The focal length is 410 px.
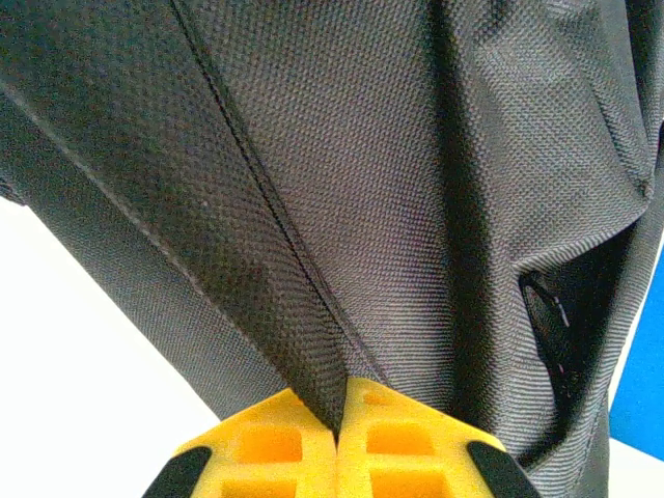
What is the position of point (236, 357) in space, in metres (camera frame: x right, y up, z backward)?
(-0.026, -0.030, -0.111)

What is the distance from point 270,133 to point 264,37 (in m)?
0.017

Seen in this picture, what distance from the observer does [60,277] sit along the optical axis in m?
0.135

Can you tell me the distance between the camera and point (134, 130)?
0.058m

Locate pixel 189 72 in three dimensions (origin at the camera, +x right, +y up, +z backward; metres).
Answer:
(-0.023, 0.028, -0.064)

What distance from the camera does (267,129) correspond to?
8.0 centimetres

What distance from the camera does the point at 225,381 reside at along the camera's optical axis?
0.380 feet

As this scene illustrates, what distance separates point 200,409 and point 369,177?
0.154 metres

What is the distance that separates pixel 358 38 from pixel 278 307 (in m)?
0.058

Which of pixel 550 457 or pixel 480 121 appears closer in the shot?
pixel 480 121

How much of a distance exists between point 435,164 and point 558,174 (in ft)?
0.116

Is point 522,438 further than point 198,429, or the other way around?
point 198,429

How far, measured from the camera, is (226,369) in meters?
0.114

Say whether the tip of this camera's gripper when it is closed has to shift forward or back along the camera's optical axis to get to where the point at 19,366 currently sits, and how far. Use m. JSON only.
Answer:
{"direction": "forward", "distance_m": 0.040}

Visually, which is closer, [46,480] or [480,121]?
[480,121]

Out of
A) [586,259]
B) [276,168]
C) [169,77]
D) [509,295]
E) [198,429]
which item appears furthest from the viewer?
[198,429]

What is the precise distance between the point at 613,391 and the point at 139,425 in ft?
2.152

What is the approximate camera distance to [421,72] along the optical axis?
92 mm

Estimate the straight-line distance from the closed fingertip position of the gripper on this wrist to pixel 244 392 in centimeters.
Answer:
3.6

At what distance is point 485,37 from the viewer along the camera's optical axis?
93 millimetres

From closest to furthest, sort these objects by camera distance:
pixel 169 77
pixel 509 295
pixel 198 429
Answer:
pixel 169 77
pixel 509 295
pixel 198 429

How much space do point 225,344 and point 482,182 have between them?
7.8 centimetres

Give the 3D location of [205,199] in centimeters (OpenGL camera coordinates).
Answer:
(-2.0, 0.7, -6.4)

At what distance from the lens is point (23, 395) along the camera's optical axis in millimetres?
137

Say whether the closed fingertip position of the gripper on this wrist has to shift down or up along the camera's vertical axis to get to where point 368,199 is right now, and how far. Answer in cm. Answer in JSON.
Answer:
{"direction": "up", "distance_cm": 4.6}

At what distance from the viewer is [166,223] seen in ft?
0.203

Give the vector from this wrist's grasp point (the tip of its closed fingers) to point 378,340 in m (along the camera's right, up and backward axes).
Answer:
(0.010, 0.011, -0.010)
